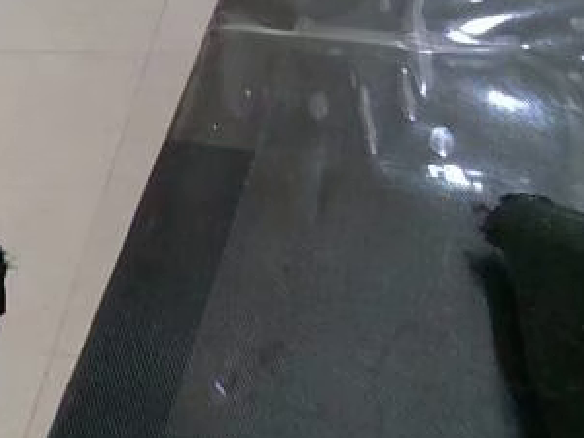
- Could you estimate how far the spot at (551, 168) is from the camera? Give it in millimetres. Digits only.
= 146
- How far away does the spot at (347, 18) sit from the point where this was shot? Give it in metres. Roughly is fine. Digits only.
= 0.18
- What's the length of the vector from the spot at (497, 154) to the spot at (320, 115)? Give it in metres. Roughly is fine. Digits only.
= 0.03
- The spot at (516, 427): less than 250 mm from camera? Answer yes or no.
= yes
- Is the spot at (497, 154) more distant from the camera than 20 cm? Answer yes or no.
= no
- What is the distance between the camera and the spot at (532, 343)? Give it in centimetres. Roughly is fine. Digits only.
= 10
